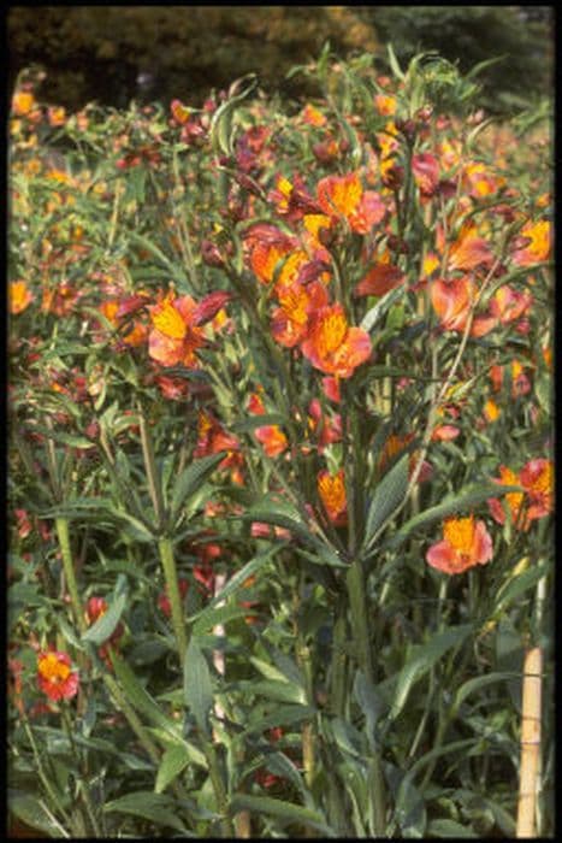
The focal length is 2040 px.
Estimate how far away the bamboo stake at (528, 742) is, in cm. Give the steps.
Edges: (535, 647), (527, 837)
Real size ~ 16.4 cm
Size in pixels = sqrt((535 - 527)**2 + (837 - 647)**2) = 190 px
Depth = focal length * real size / size in pixels = 2040 * 16.4 / 190 = 176.1 cm
